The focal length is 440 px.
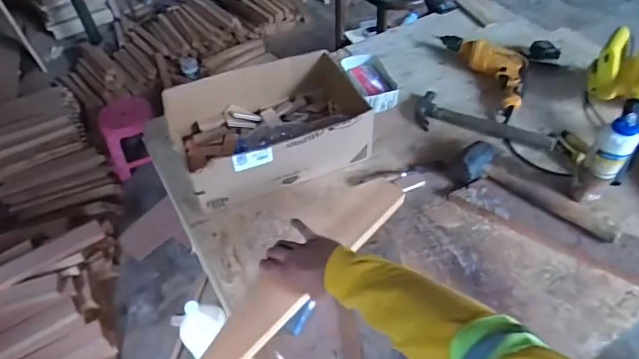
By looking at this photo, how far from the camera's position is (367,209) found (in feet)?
2.480

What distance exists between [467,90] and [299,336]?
73.7cm

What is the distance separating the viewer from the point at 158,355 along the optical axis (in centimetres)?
143.7

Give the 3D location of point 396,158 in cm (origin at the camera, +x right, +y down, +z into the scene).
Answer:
(17.8, -4.9, 100.8)

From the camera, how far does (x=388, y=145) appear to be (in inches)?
40.39

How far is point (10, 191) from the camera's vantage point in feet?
6.242

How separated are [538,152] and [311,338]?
2.061 ft

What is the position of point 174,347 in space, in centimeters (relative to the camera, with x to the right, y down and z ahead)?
(-47.8, 55.3, 144.4)

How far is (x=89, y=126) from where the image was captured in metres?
2.143

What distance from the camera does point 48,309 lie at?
4.883 ft

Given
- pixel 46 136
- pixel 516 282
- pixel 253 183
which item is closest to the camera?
pixel 516 282

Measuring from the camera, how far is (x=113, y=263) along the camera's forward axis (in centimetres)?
171.2

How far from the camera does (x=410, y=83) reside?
3.743 feet

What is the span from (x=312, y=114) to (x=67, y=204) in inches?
54.68

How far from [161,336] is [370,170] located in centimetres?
100.3

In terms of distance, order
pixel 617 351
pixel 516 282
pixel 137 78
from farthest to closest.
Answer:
pixel 137 78, pixel 617 351, pixel 516 282

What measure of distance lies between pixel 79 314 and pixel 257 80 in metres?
1.072

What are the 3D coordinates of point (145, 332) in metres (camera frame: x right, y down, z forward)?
(-0.606, 0.535, 1.526)

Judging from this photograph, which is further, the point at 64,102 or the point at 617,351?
the point at 64,102

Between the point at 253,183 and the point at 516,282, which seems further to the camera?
the point at 253,183

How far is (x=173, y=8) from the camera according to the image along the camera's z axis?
2.622m

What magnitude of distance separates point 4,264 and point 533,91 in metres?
1.752
